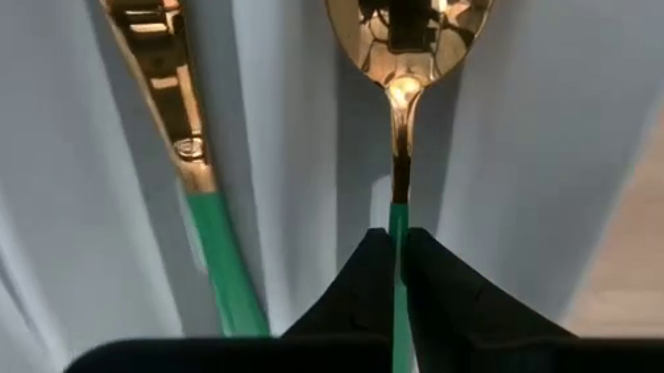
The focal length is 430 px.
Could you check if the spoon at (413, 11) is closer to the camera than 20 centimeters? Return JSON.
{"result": true}
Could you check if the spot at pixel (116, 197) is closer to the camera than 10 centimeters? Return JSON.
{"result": false}
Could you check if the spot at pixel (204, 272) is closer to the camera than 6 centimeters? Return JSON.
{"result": false}
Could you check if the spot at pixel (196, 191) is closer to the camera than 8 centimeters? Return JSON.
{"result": false}
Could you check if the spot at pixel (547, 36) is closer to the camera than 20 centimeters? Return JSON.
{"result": true}
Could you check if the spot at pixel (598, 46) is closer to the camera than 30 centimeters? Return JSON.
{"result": true}
